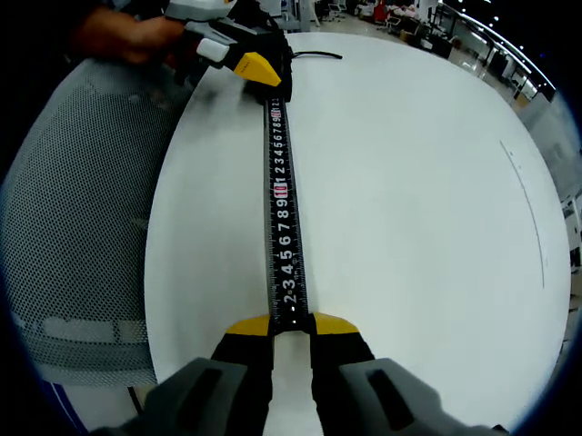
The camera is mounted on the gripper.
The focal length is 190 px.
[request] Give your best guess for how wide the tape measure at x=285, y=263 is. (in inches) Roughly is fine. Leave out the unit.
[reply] 1
